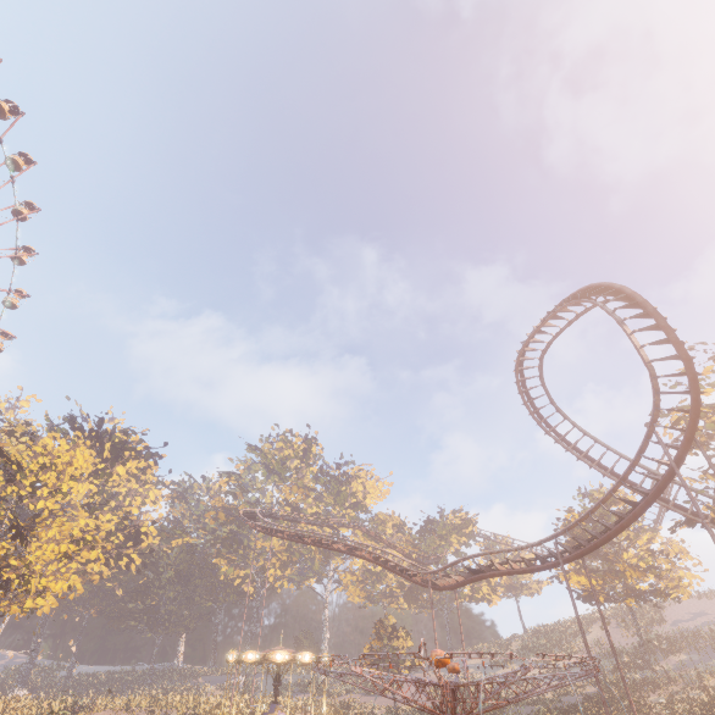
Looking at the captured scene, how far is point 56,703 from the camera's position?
3257 cm

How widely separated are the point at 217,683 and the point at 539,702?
47082 millimetres

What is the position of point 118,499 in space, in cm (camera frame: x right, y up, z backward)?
(-4074, -2434, -6523)

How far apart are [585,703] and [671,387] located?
26684 millimetres

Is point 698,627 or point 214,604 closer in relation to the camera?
point 698,627

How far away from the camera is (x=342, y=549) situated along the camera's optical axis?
35174 mm

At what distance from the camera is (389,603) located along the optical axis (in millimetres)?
68628

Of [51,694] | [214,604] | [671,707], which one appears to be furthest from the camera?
[214,604]

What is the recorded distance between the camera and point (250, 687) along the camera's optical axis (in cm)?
5472

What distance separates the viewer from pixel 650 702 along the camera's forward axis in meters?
28.9

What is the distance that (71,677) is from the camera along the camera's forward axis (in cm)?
6445

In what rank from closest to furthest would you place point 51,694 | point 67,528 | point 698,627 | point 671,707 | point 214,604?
1. point 671,707
2. point 67,528
3. point 698,627
4. point 51,694
5. point 214,604

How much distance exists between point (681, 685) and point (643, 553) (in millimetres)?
9981

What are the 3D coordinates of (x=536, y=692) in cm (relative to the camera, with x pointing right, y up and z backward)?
(548, -1035, -1210)

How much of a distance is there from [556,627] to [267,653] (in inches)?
2091

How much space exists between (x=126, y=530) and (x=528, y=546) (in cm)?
4556

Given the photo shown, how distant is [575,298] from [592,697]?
107 feet

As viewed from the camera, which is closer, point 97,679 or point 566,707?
point 566,707

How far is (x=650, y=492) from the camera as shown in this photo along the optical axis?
1883 cm

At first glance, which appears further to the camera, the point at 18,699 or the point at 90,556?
the point at 18,699

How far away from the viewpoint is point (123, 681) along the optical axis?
196 ft

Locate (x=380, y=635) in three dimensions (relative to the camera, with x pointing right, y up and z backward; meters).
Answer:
(2.26, -28.79, -40.21)

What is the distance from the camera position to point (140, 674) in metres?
63.9
